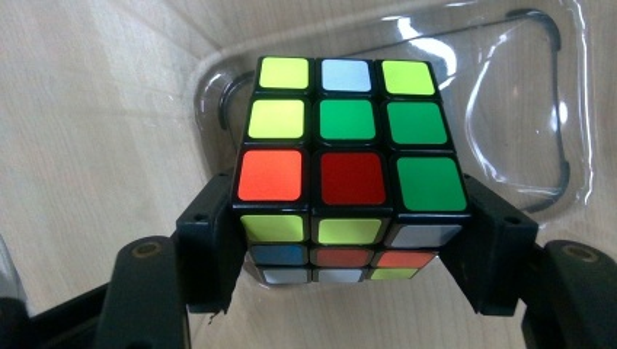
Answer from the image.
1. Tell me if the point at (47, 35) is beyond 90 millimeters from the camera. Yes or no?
Yes.
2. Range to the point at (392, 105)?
Its depth is about 93 millimeters.
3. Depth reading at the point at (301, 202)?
Approximately 77 millimeters.
